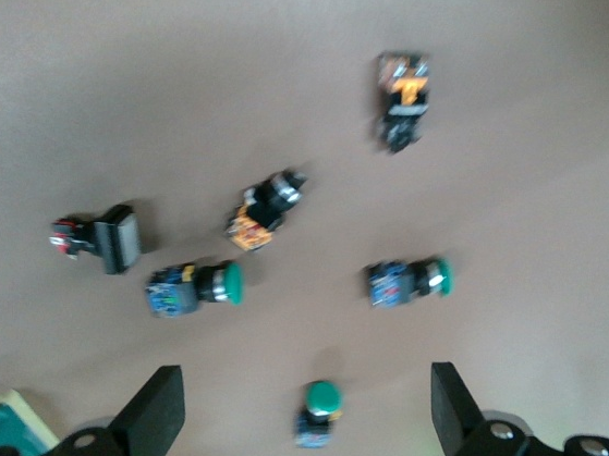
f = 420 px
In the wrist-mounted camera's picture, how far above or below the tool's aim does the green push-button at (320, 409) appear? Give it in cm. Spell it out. Eighteen centimetres down
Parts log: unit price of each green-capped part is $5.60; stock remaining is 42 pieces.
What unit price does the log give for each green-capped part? The log gives a unit price of $5.60 for each green-capped part.
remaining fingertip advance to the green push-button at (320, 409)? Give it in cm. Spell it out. Twenty-seven centimetres
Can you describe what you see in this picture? Six small switch-like parts, three with green caps and the others with black or grey ends, are scattered on a plain light surface, with two black gripper fingers at the bottom and a pale-edged teal object in the lower left corner.
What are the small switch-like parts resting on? A plain, light greyish surface
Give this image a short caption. Scattered switch parts below a robot gripper
